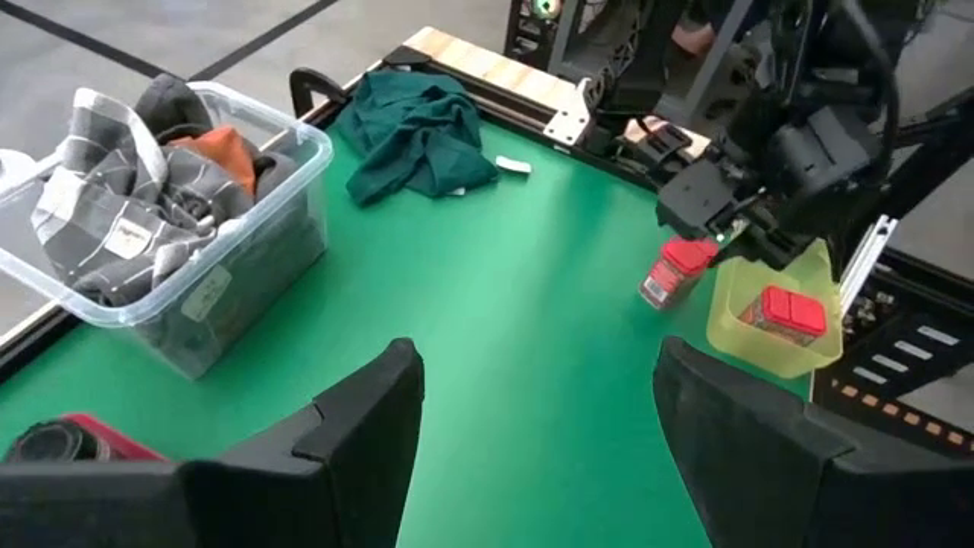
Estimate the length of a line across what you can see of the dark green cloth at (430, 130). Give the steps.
Physical size ≈ 18.3 cm
Edges: (352, 143), (478, 123)
Apparent size = √((478 - 352)² + (143 - 123)²) = 128 px
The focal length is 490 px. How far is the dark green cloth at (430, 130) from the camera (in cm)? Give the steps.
Depth = focal length × physical size / apparent size = 490 × 18.3 / 128 = 70.1 cm
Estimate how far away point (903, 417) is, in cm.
145.4
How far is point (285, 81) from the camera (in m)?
2.147
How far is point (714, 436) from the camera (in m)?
0.081
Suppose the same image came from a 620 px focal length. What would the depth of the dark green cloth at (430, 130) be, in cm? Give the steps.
Depth = focal length × physical size / apparent size = 620 × 18.3 / 128 = 88.6 cm
